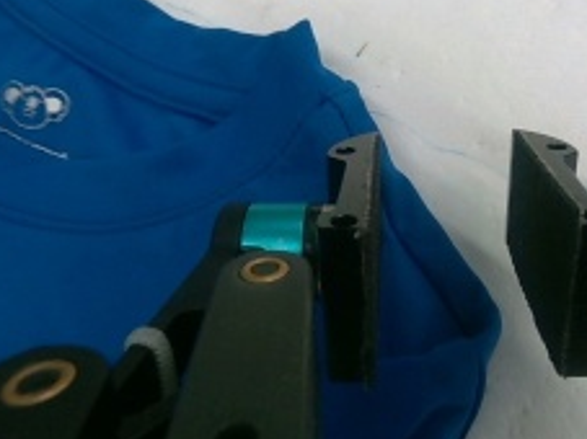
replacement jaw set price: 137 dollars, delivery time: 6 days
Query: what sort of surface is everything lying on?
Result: a plain whitish surface
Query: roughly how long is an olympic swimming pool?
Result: 50 meters
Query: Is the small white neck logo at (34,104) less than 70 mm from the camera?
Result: No
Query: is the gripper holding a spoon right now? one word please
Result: no
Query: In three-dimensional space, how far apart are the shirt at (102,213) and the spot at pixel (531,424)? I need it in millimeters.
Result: 97
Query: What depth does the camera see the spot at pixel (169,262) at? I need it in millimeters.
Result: 121
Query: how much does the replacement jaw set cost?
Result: the replacement jaw set costs 137 dollars.
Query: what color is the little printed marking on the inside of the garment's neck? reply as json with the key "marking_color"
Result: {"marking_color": "white"}
